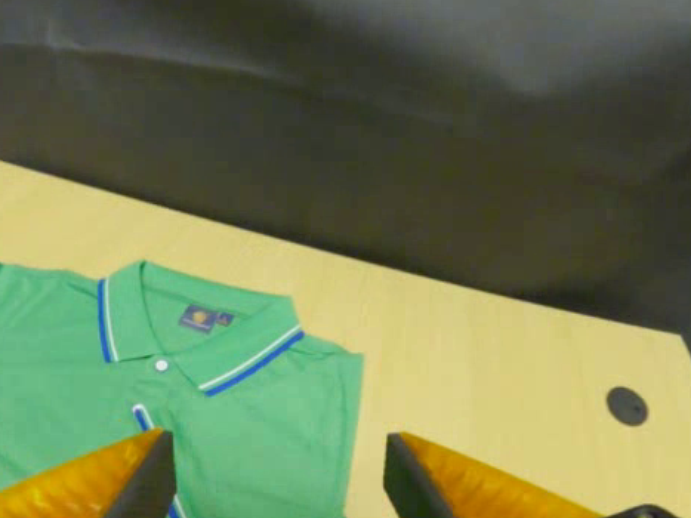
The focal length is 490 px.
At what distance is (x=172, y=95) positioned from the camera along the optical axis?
434mm

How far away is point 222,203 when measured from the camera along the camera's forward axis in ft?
1.662

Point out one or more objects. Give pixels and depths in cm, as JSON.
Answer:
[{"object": "shirt", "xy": [37, 384], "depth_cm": 27.6}]

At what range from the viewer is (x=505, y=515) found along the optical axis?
9.4 cm

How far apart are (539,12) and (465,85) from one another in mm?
103

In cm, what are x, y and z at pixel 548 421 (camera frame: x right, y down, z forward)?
(17.5, 15.6, 35.9)

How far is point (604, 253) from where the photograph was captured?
0.456 metres

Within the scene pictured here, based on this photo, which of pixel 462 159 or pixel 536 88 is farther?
pixel 462 159

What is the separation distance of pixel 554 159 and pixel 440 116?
11.7cm

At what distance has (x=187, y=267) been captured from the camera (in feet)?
1.436

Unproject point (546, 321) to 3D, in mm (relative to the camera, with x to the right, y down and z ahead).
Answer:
(218, 78, 479)

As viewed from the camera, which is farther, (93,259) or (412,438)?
(93,259)

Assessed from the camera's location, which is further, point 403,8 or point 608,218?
point 608,218

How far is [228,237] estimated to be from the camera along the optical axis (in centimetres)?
49.4

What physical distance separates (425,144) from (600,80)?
0.180 metres

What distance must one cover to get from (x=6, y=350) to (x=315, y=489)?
25.4 cm

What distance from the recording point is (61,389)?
28.1cm

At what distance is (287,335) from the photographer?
1.255 ft
